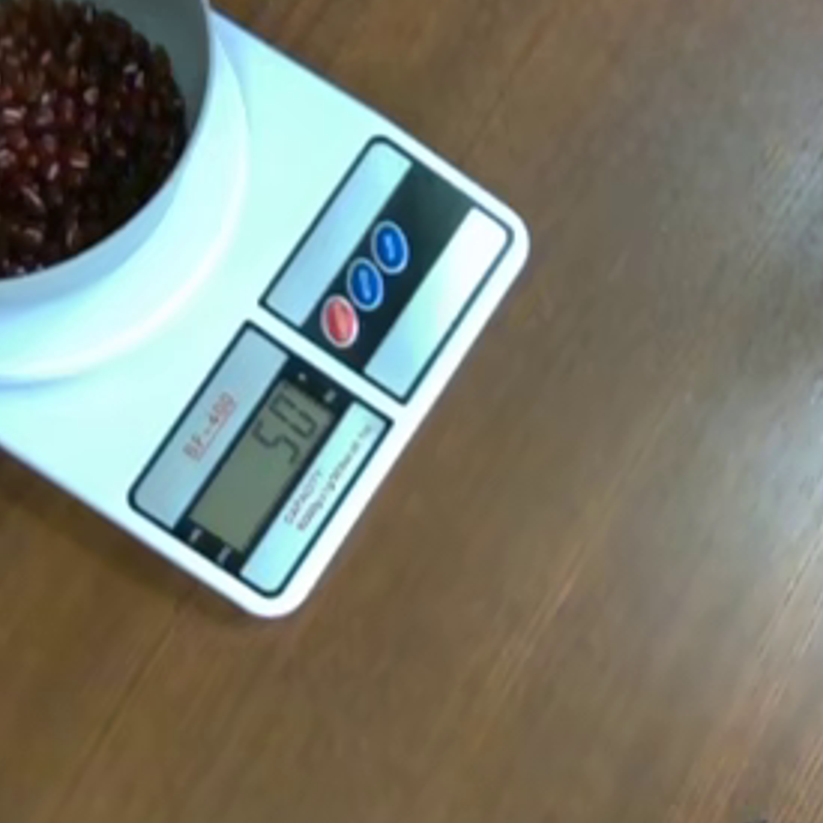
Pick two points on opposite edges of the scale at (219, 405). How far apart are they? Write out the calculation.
Real size ≈ 15.3 cm
Edge pixels: (6, 451), (274, 50)
Size in the image = √((274 − 6)² + (451 − 50)²) = 482 px
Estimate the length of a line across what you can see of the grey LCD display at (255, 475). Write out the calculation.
Real size ≈ 5.2 cm
Edge pixels: (215, 536), (308, 397)
Size in the image = √((308 − 215)² + (536 − 397)²) = 167 px
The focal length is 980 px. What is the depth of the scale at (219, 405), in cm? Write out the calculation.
Depth = focal length × real size / size in the image = 980 × 15.3 / 482 = 31.1 cm
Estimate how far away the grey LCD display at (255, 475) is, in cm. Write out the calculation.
Depth = focal length × real size / size in the image = 980 × 5.2 / 167 = 30.5 cm
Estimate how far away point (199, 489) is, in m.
0.297
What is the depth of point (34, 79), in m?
0.279
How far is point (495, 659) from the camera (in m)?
0.312
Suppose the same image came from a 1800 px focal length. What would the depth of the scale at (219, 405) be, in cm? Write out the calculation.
Depth = focal length × real size / size in the image = 1800 × 15.3 / 482 = 57.1 cm
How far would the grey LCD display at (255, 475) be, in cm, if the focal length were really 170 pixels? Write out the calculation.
Depth = focal length × real size / size in the image = 170 × 5.2 / 167 = 5.3 cm
